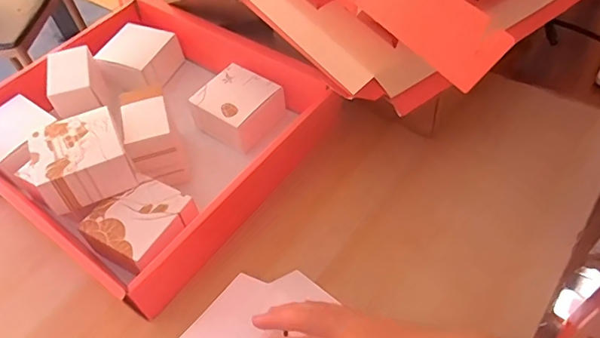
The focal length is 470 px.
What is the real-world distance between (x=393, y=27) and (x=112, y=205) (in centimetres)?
33.0

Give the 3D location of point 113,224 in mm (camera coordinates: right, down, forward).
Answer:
(-189, 56, 479)

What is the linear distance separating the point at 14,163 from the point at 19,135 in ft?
0.125

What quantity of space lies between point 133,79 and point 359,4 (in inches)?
13.59

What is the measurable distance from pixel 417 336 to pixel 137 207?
298mm

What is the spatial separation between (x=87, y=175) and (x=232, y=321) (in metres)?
0.202

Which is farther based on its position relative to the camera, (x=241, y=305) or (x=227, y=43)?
(x=227, y=43)

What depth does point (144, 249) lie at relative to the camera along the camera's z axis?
0.459 metres

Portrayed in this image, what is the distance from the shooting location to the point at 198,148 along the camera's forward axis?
62.3 centimetres

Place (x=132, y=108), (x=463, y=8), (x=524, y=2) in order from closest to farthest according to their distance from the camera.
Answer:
1. (x=463, y=8)
2. (x=132, y=108)
3. (x=524, y=2)

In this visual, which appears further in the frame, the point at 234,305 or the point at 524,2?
the point at 524,2

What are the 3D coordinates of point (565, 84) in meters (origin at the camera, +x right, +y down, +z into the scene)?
(0.370, -0.117, 0.660)

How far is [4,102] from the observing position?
0.608m

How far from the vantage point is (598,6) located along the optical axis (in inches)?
29.50

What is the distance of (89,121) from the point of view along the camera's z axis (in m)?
0.499

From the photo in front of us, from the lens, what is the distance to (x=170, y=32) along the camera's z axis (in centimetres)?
67.5

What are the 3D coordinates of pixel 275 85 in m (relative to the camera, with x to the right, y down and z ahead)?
(-0.030, -0.102, 0.582)

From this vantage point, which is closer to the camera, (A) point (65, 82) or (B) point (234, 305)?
(B) point (234, 305)

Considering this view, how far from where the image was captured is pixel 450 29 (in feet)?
1.237

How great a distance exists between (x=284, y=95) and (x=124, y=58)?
9.82 inches

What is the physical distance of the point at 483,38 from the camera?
0.360 m

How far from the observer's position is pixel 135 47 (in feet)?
2.216

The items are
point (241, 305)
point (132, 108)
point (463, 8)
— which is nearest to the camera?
point (463, 8)
